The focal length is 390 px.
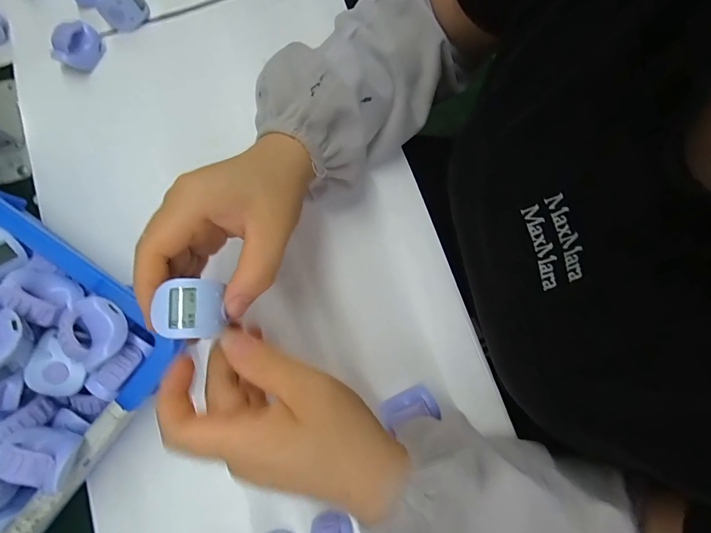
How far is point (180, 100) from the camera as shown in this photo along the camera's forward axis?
454 millimetres

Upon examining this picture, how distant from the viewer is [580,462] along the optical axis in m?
0.251

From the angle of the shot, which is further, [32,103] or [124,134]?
[124,134]

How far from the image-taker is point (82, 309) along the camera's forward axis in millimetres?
233

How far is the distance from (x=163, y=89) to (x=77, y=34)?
102mm

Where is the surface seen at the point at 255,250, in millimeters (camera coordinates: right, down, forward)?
(-56, -9, 217)

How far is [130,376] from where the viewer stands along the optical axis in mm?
240

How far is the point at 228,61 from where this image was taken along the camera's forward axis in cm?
43.3

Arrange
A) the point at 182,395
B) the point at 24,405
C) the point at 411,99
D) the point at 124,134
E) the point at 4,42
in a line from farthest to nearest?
the point at 124,134
the point at 4,42
the point at 411,99
the point at 24,405
the point at 182,395

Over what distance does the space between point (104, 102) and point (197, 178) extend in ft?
1.024

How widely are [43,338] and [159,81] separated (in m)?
0.311

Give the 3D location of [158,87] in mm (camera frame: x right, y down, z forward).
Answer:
(-219, -198, 431)

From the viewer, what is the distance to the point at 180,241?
20.6 cm

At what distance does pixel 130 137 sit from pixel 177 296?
36.6 centimetres

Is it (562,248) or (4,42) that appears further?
(4,42)

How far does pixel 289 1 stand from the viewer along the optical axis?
1.282 feet

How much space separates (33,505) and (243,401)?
139 millimetres

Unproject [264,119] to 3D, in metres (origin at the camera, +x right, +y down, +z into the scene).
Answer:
(-0.060, -0.098, 0.259)

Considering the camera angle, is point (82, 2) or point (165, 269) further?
point (82, 2)

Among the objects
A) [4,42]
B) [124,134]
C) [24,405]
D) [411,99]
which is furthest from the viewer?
[124,134]

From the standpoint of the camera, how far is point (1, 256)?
25.5 cm

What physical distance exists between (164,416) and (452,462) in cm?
14.7

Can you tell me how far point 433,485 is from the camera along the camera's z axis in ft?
0.648
